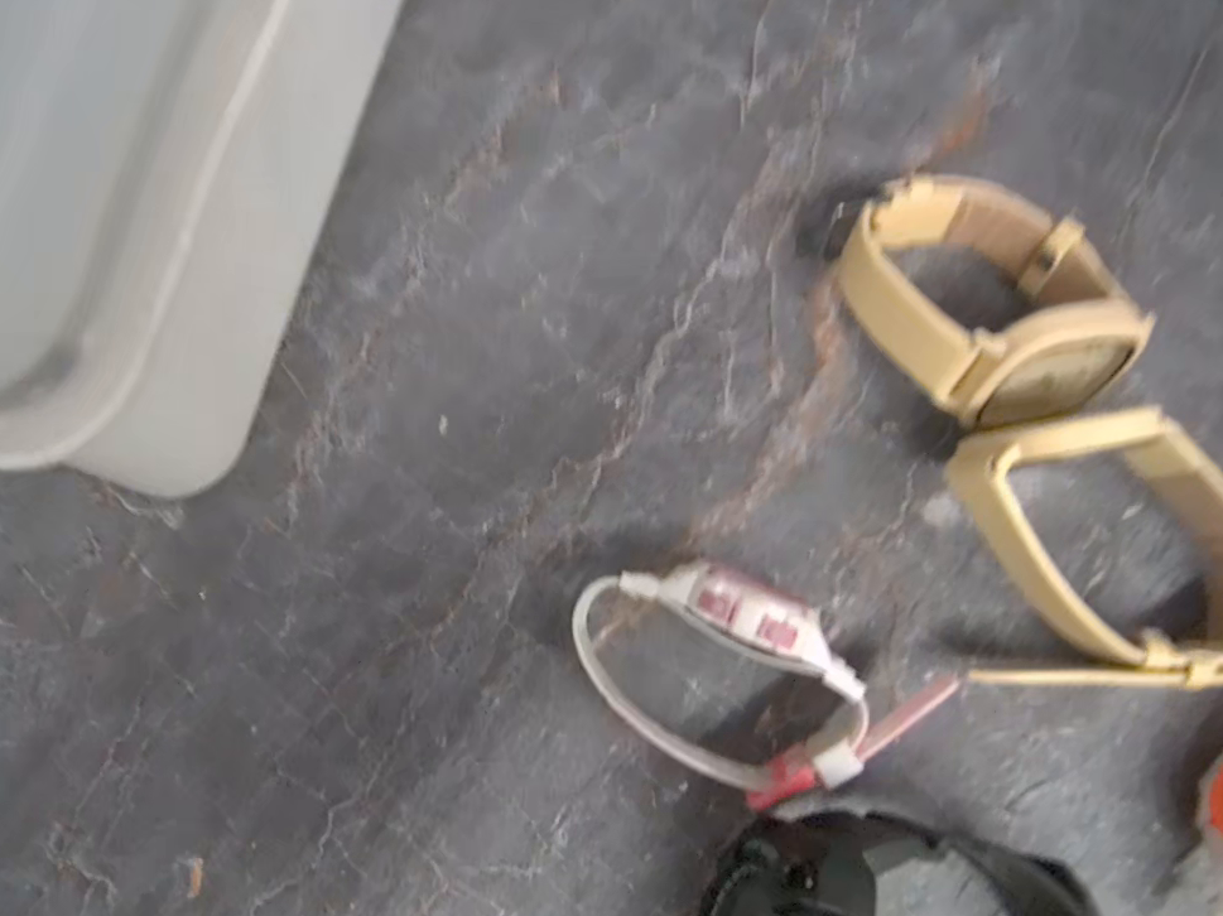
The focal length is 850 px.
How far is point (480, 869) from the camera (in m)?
0.199
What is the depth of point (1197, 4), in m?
0.217
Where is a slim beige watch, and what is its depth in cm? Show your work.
Pixel: (1021, 372)
Edges: (900, 366), (1077, 225)
Size in the image = sqrt((1077 - 900)^2 + (366 - 225)^2) = 226 px
Actual size: about 5.2 cm
Distance = focal length * actual size / size in the image = 850 * 5.2 / 226 = 19.6 cm
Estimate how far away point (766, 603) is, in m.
0.170
